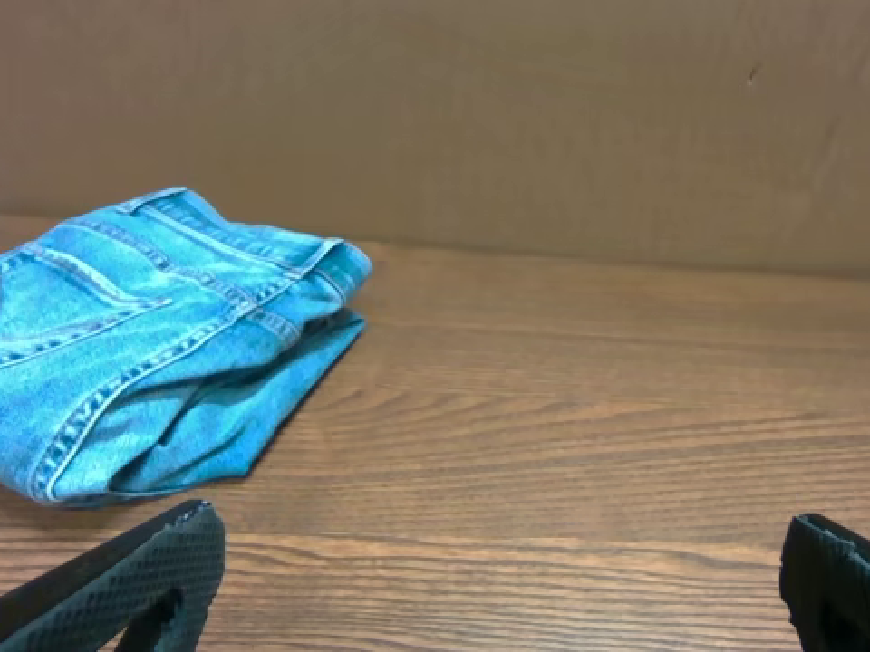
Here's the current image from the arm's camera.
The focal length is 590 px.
[request] Horizontal alignment with the back pocket requires moving which way, left or right? Tell me briefly.
[reply] Left, judging by the image.
[request] What is the remaining forward travel for the fingers to reach the jeans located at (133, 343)? Use m. Tell me briefly.
[reply] Still 0.203 m.
[request] What side-to-side motion aligns the claw with the jeans? Use m. Tell me briefly.
[reply] Approximately 0.198 m left.
[request] How far does the hand have to reach forward to get level with the back pocket? Use m. Tell me briefly.
[reply] 0.248 m in the pointing direction.
